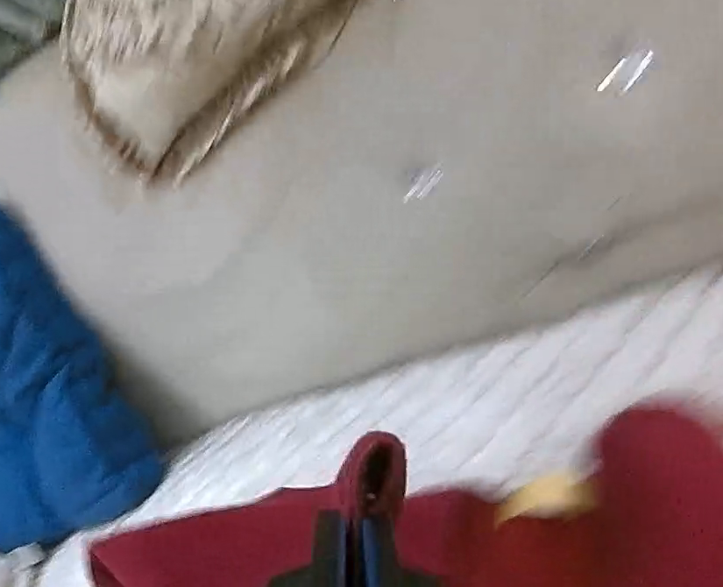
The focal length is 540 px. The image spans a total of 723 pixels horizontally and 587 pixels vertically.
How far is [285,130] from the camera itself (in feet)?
1.206

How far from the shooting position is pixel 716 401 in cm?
22.2

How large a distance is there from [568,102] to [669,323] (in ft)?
0.462

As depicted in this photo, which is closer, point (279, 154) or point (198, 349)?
point (279, 154)

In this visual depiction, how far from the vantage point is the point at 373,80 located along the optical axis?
32.2cm

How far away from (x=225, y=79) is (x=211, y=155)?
0.068 m

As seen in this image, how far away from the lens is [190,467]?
1.838ft

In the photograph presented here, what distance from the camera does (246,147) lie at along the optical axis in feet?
1.269

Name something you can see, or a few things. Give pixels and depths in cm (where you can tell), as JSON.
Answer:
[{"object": "white quilted cover", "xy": [586, 359], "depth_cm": 30.7}, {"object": "dark red garment", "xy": [674, 578]}, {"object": "pale neck label", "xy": [547, 495], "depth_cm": 23.4}]

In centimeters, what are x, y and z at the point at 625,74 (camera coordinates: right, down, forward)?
(14.1, -12.4, 24.9)

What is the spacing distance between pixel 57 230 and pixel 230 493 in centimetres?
34.2

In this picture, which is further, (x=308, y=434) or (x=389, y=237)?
(x=308, y=434)

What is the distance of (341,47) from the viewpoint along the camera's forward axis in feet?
1.060

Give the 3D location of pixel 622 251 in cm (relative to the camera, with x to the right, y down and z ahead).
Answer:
(16.3, -3.2, 30.9)

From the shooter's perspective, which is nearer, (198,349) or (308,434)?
(308,434)

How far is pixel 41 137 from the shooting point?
46.7 cm

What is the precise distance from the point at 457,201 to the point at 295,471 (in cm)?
24.9

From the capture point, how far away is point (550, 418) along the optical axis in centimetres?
28.9
